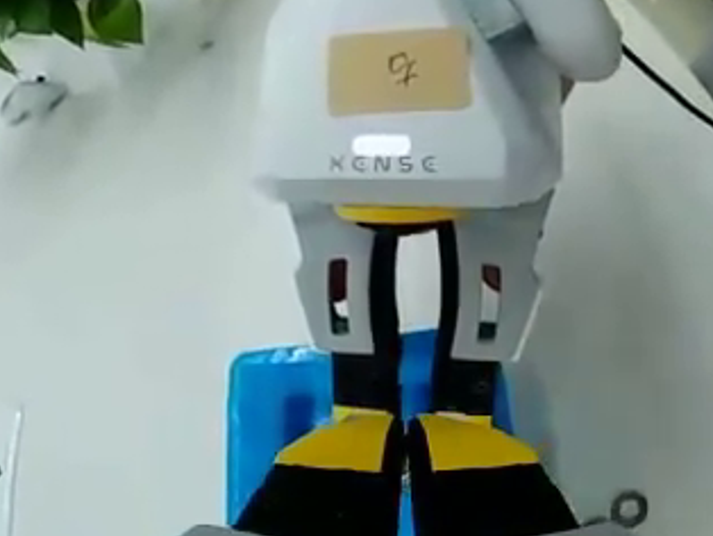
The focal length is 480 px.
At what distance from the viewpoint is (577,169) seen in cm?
29.8

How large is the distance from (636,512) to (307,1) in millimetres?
249

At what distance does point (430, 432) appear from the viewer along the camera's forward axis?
4.23 inches

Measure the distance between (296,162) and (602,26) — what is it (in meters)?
0.063

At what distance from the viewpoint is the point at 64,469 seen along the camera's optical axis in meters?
0.260

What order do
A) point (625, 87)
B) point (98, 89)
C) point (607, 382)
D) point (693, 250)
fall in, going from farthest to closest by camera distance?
point (98, 89) → point (625, 87) → point (693, 250) → point (607, 382)

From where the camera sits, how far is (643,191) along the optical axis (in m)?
0.277

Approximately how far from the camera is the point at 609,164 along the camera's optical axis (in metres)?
0.295

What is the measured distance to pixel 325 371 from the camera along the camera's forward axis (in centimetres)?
23.1

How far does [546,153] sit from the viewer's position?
0.095m

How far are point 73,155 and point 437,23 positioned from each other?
0.493 m

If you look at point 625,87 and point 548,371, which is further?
point 625,87

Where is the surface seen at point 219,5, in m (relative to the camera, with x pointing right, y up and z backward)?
(-0.195, 0.345, -0.560)

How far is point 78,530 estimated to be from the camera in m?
0.236

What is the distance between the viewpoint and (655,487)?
188 millimetres

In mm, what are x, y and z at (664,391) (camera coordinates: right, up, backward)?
(160, -72, -212)

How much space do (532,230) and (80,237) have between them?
1.232 ft

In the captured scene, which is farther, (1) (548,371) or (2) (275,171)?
(1) (548,371)

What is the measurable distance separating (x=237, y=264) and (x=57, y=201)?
0.242 metres

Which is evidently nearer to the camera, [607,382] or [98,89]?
[607,382]

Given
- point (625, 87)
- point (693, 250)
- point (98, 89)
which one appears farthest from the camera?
point (98, 89)

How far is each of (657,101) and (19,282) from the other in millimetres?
574

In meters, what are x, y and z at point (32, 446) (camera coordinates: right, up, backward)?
(-0.234, -0.136, -0.272)
